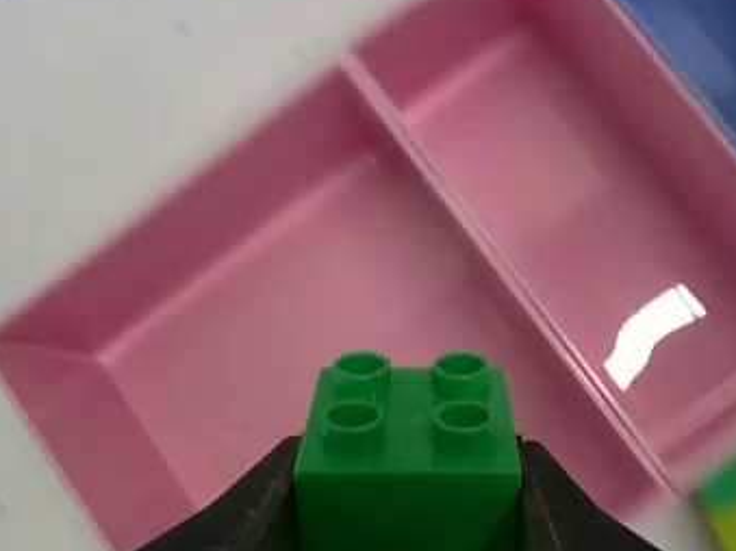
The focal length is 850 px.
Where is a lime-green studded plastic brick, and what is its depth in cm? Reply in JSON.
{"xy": [409, 467], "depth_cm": 11.9}
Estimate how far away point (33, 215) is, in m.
0.34
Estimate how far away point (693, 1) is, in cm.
31.6
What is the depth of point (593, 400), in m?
0.24
